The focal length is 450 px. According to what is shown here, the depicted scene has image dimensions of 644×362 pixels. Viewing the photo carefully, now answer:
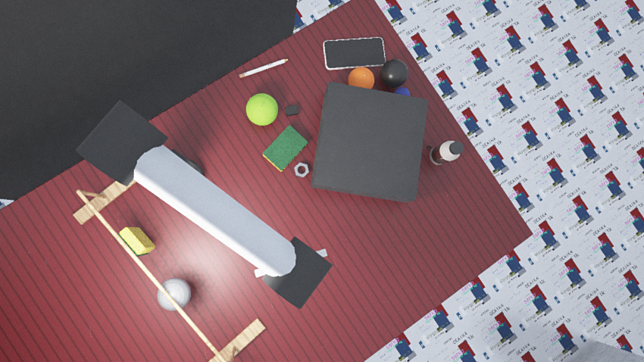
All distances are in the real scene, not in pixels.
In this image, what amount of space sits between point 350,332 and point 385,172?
1.291 ft

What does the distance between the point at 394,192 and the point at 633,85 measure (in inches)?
71.95

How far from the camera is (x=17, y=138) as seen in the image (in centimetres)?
139.3

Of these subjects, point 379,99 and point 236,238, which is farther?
point 379,99

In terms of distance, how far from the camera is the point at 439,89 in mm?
2079

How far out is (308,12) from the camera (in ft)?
6.705

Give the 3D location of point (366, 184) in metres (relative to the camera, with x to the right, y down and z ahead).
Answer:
(0.103, 0.008, 1.048)

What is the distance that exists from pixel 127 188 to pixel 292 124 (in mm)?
420

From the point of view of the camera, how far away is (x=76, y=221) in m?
1.044

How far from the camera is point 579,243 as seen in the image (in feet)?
6.833

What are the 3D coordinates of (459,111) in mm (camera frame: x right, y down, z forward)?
(630, -317, 2080)

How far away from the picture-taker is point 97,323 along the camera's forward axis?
1027 millimetres

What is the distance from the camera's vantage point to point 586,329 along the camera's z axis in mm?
2044

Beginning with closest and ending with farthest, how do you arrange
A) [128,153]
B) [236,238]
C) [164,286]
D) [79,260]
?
[128,153] → [236,238] → [164,286] → [79,260]

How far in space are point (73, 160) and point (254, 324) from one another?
1.202 meters

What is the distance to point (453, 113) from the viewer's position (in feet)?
6.809

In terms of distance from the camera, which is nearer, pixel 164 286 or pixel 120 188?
pixel 164 286
